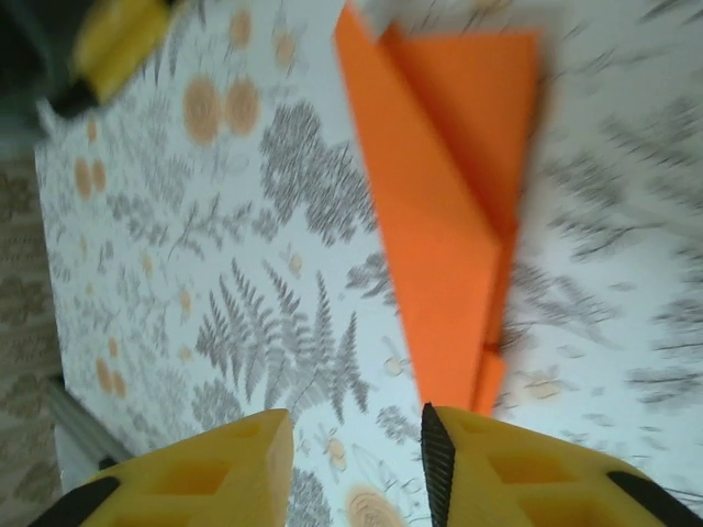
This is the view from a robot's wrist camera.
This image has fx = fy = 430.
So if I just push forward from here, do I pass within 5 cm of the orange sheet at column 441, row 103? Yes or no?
no
